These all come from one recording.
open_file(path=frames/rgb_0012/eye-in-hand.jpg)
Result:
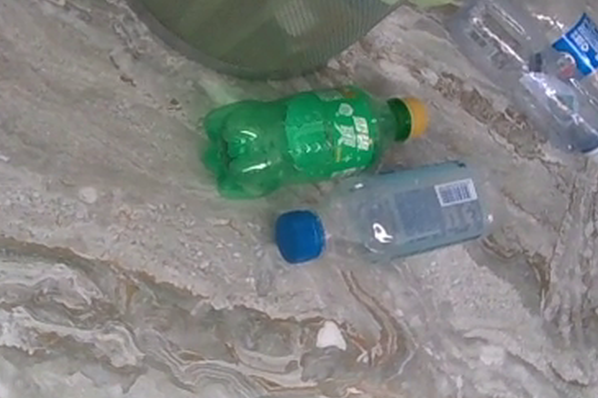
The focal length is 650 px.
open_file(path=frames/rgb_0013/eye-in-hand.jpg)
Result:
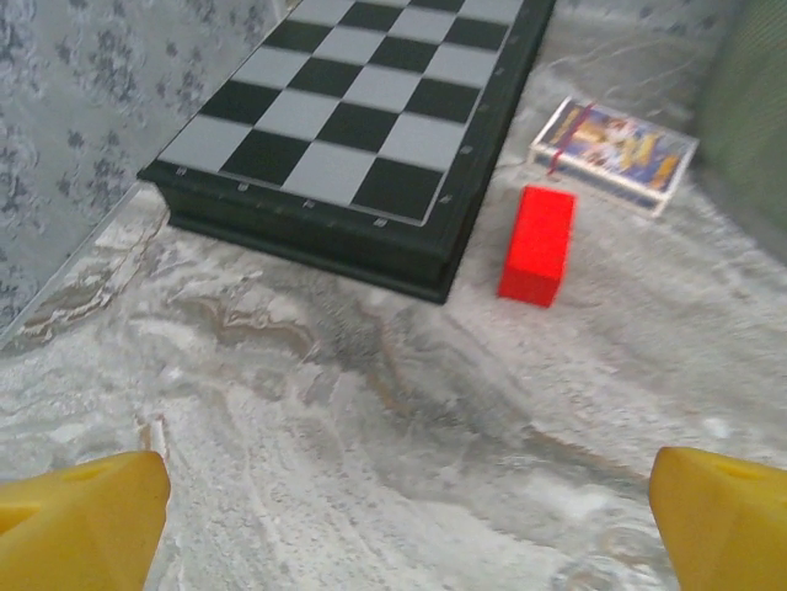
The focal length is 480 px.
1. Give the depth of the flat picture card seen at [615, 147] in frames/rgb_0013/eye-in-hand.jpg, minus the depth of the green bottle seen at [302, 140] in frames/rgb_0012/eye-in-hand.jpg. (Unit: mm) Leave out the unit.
-96
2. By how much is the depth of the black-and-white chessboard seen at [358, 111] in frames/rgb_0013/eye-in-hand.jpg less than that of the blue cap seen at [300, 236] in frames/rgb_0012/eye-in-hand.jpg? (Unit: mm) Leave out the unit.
101
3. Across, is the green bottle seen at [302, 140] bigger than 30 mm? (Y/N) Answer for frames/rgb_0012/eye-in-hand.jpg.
Y
